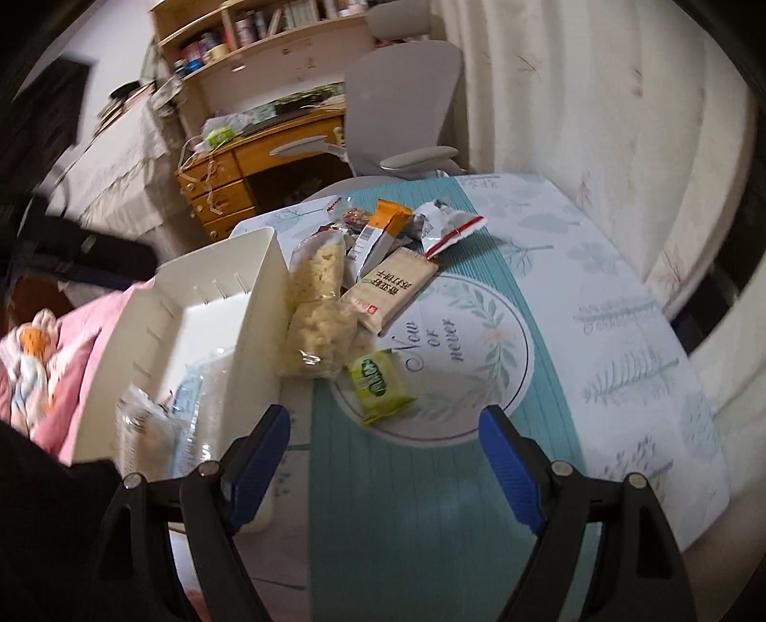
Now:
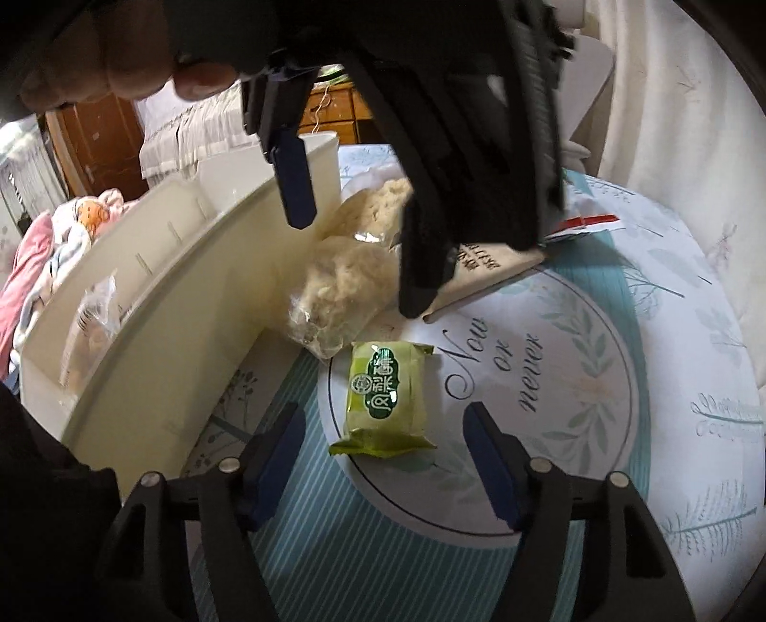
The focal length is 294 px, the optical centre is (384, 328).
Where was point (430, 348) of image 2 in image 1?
[389, 350]
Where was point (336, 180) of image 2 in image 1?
[283, 263]
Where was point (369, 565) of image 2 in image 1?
[414, 478]
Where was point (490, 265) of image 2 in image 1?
[405, 286]
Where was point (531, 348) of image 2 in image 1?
[447, 327]
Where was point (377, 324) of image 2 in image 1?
[354, 347]
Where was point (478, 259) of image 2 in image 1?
[397, 285]
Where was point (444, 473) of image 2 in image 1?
[428, 411]
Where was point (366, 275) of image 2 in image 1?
[336, 321]
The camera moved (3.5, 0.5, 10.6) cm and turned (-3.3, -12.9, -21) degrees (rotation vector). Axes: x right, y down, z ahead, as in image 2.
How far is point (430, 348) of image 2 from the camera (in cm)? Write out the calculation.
Match in image 1: (389, 350)
Lens distortion: small
Corrected for the turn = (389, 350) rotated by (3.3, 12.9, 21) degrees = (450, 346)
Shift in x = 450 - 430 = 20 px
Pixels from centre = 450 - 384 = 66 px
Depth = (focal length * move right - pixels from centre * move ahead) / shift = (294 * 3.5 - 66 * 10.6) / 20 = (1029 - 699.6) / 20 = 329.4 / 20 = 16.5 cm
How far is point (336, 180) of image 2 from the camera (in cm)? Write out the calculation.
Match in image 1: (283, 263)
Lens distortion: too large to triangulate
Estimated depth ≈ 22.3 cm
